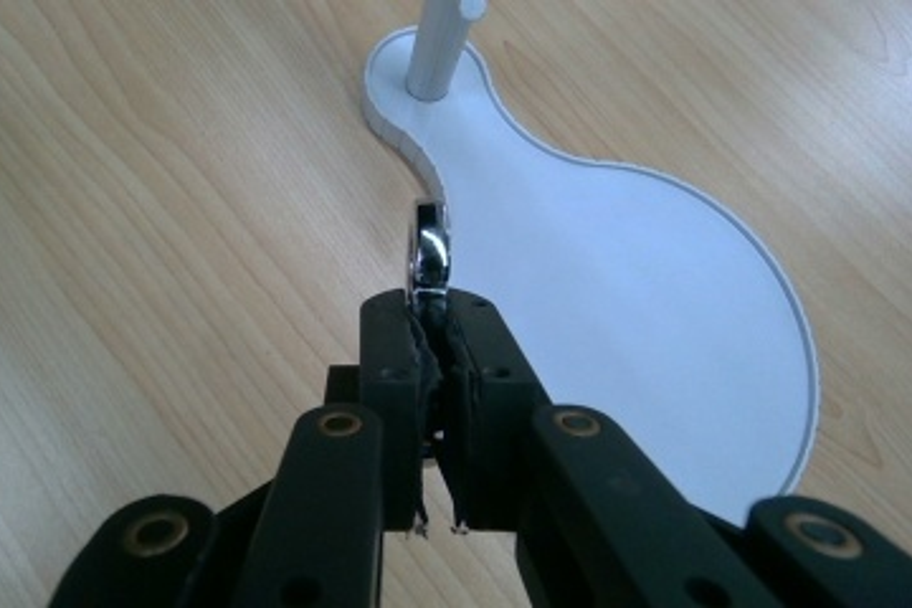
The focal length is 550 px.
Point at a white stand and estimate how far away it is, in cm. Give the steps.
Position in the image: (637, 285)
Edges: (365, 99), (812, 432)
Apparent span = √((812 − 365)² + (432 − 99)²) = 557 px
Physical span ≈ 23.6 cm
Distance from the camera = focal length × physical span / apparent span = 550 × 23.6 / 557 = 23.3 cm
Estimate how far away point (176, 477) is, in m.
0.213
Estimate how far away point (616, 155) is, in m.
0.266
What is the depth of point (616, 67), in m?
0.279
